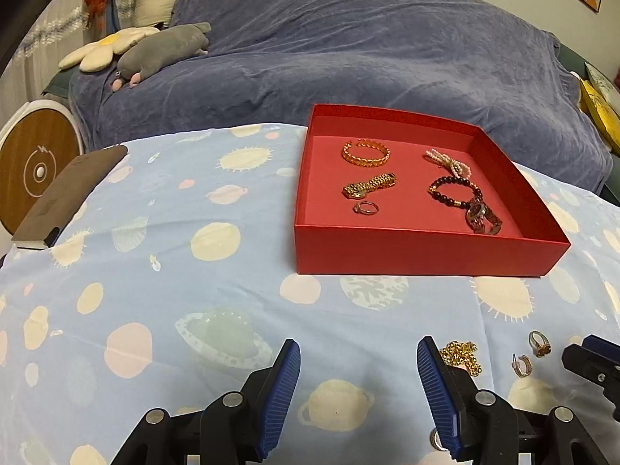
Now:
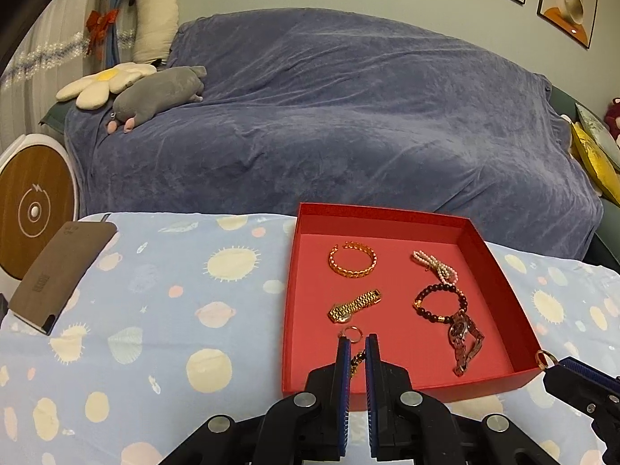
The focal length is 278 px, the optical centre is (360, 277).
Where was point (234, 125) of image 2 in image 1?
[242, 69]
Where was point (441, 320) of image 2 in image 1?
[458, 204]
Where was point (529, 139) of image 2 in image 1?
[538, 89]
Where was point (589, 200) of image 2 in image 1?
[599, 151]
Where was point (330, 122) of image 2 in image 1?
[338, 63]
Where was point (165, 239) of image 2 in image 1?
[178, 149]
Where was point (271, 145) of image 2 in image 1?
[280, 83]
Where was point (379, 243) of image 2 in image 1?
[392, 144]
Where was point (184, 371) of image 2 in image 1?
[189, 245]
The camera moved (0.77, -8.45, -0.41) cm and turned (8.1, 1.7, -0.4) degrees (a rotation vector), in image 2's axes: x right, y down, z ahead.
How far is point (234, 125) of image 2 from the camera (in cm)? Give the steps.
Match in image 1: (242, 69)
Lens distortion: too large to triangulate
Depth by eye ≈ 68.4 cm
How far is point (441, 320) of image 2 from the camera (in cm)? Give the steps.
Match in image 1: (458, 204)
Lens distortion: too large to triangulate
Depth by eye ≈ 29.4 cm
